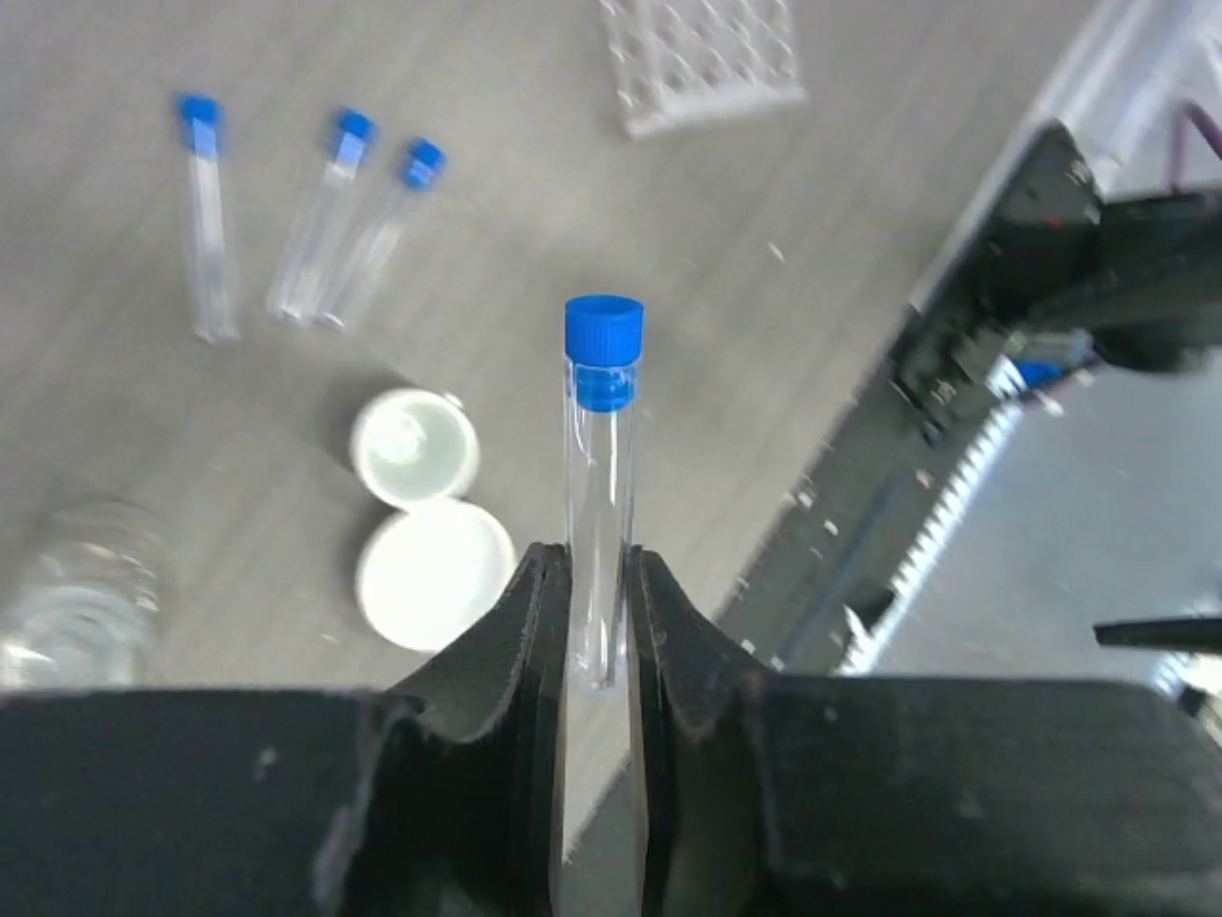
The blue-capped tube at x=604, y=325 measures 1.2 centimeters across.
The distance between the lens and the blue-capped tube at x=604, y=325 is 11.6 centimeters.
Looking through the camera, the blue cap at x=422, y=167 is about 29.3 centimeters away.
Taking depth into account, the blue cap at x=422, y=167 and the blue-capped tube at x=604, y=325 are 21.4 centimeters apart.
